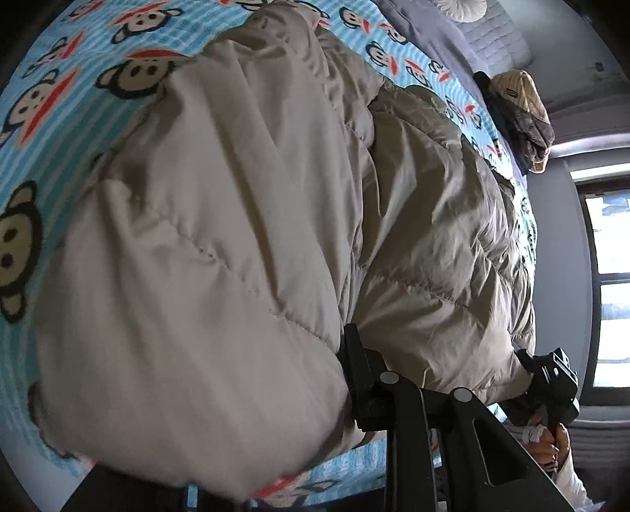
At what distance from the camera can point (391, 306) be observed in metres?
0.135

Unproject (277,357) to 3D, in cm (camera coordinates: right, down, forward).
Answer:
(-1.2, 2.5, 6.7)

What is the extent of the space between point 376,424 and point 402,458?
23 mm

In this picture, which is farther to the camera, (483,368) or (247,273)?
(483,368)

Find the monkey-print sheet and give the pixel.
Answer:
(59, 79)

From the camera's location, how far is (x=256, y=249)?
2.91 inches

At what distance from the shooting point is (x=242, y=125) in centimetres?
7.1

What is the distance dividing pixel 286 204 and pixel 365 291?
0.245 ft

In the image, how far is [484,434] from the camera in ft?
0.166

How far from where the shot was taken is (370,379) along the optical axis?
77mm

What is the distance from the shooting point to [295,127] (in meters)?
0.093

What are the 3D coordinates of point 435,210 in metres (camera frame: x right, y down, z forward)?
(0.074, -0.038, 0.140)

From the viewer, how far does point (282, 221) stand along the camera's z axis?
0.260 feet

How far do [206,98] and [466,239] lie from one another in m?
0.179

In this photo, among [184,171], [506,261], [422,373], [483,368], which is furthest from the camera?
[506,261]

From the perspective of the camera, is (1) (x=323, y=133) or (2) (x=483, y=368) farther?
(2) (x=483, y=368)

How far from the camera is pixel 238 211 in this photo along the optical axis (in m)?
0.071

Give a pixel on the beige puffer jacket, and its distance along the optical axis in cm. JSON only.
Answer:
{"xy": [244, 220], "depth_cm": 7.2}

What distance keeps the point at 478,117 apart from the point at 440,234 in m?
0.689
